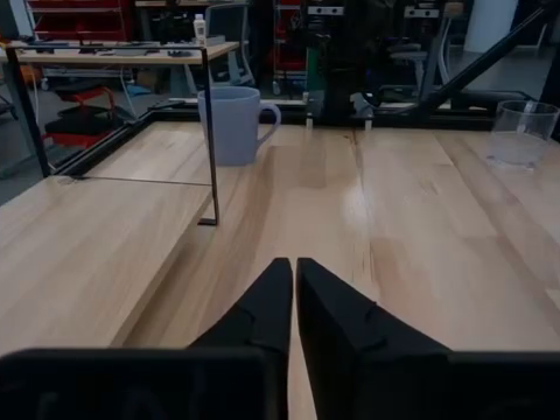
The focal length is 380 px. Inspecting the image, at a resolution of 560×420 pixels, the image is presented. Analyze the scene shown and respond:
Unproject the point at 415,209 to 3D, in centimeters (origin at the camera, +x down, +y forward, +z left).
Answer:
(-0.1, 44.8, -15.9)

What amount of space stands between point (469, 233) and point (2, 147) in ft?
11.369

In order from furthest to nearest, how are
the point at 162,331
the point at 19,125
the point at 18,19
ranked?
the point at 18,19, the point at 19,125, the point at 162,331

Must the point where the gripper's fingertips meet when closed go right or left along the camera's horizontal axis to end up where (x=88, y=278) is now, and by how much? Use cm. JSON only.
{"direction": "left", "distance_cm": 14.2}

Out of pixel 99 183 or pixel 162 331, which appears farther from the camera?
pixel 99 183

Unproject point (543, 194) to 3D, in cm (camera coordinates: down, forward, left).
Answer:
(-2.0, 48.7, -33.3)

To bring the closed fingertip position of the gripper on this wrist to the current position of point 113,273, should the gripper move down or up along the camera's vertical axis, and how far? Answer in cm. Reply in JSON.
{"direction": "down", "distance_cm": 2.5}

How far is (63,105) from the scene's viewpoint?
11.403 ft

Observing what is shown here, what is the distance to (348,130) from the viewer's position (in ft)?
2.304

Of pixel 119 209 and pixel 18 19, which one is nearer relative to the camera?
pixel 119 209

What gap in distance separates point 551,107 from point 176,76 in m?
2.921

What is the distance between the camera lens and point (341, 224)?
1.355 ft

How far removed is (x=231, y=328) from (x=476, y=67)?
2.453 feet

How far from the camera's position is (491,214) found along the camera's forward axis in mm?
441

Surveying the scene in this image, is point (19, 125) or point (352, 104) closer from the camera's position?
point (352, 104)

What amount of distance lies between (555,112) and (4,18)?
466.9 cm

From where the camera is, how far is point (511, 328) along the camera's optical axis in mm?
289

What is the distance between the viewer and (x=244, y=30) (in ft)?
10.105

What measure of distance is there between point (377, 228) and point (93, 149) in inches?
17.22

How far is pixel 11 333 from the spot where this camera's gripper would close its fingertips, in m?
0.202

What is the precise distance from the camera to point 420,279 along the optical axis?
337mm

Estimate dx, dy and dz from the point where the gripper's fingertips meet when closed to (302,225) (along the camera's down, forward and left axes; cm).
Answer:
(-0.3, 30.2, -1.8)

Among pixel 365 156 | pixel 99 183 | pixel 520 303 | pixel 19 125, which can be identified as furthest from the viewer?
pixel 19 125

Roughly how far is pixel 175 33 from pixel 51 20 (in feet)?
7.808

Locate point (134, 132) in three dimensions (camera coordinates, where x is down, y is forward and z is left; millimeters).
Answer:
(-142, 681, 266)

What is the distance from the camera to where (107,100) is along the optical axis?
353.3 centimetres

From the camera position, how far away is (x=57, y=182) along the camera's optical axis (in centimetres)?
39.8
